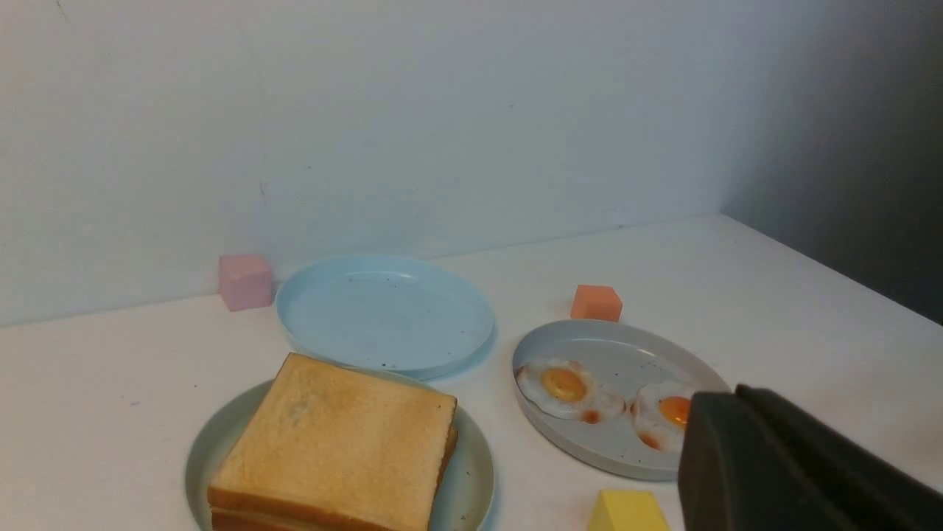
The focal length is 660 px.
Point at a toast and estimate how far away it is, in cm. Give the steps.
Pixel: (332, 467)
Edge pixels: (240, 437), (436, 490)
Span in the image = sqrt((436 - 240)^2 + (490 - 437)^2) = 203 px
Real span: about 11.4 cm
Distance from the camera = focal length * real span / span in the image = 660 * 11.4 / 203 = 37.1 cm
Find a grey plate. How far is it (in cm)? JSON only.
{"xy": [630, 358], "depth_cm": 59.6}
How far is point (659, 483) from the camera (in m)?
0.47
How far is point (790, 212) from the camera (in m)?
1.06
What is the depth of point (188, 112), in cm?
50.6
